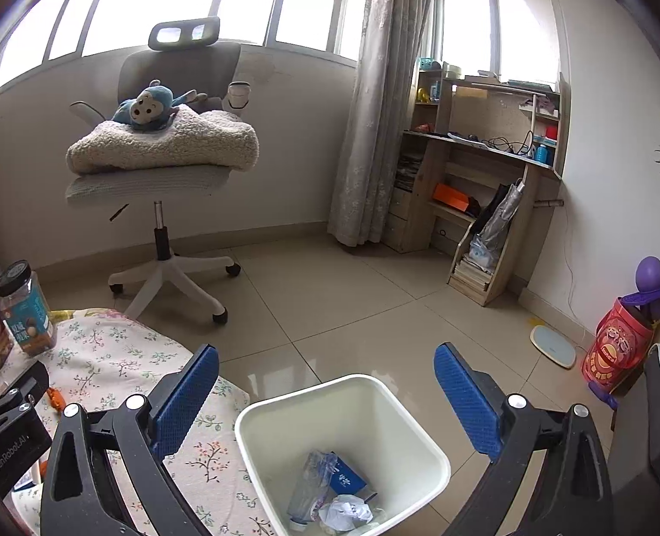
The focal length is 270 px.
Checking: how far is the spot at pixel (457, 455) from the bin at pixel (423, 435), in centimetres? Answer: 36.1 centimeters
Checking: how far is the spot at pixel (302, 466) from the spot at pixel (335, 153), in centimetres? Answer: 147.9 centimeters
Checking: how far is the spot at pixel (242, 151) from the spot at pixel (212, 226), in centimetres? Answer: 79.3 centimeters
